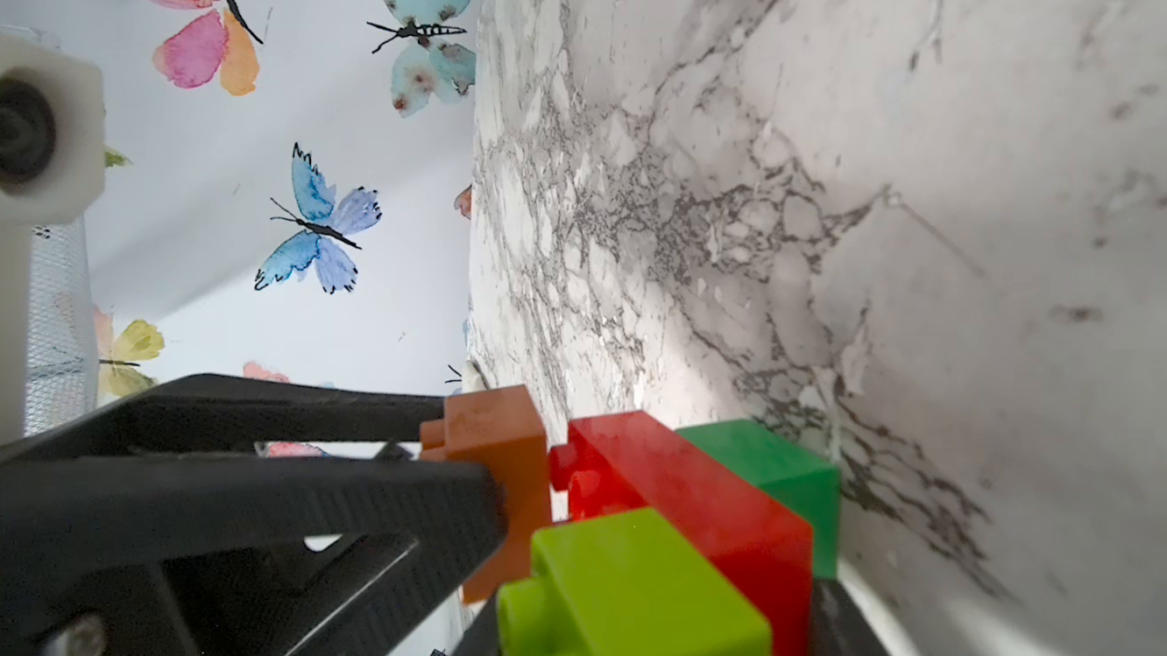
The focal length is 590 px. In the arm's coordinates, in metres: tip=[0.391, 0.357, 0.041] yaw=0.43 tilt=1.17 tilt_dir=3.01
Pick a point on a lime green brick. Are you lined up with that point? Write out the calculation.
Lime green brick: at (627, 645)
Spot straight below the gripper: (815, 581)
Offset right in the image ≈ 0.029 m (measured parallel to the ground, though from here the point appears left of the landing spot)
Offset up in the image ≈ 0.013 m (measured parallel to the ground, though from here the point appears below the landing spot)
Image right, in the arm's axes = (cos(yaw), sin(yaw)) = (cos(0.43), sin(0.43)) = (0.909, 0.417)
Image up, in the arm's axes = (-sin(yaw), cos(yaw)) = (-0.417, 0.909)
Move = offset right × image right + offset up × image up = 0.029 × (0.909, 0.417) + 0.013 × (-0.417, 0.909) = (0.021, 0.024) m
New position = tip + move = (0.391, 0.357) + (0.021, 0.024) = (0.412, 0.381) m
Length of the move = √(0.021² + 0.024²) = 0.032 m
Lined up (within 0.02 m)? 0.032 ≥ 0.02, so no
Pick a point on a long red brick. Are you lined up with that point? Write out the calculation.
Long red brick: at (703, 518)
Spot straight below the gripper: (815, 581)
Offset right in the image ≈ 0.008 m (measured parallel to the ground, though from here the point appears left of the landing spot)
Offset up in the image ≈ 0.016 m
Image right, in the arm's axes = (cos(yaw), sin(yaw)) = (cos(0.43), sin(0.43)) = (0.909, 0.417)
Image up, in the arm's axes = (-sin(yaw), cos(yaw)) = (-0.417, 0.909)
Move = offset right × image right + offset up × image up = 0.008 × (0.909, 0.417) + 0.016 × (-0.417, 0.909) = (0.001, 0.018) m
New position = tip + move = (0.391, 0.357) + (0.001, 0.018) = (0.392, 0.375) m
Length of the move = √(0.001² + 0.018²) = 0.018 m
Lined up (within 0.02 m)? 0.018 < 0.02, so yes
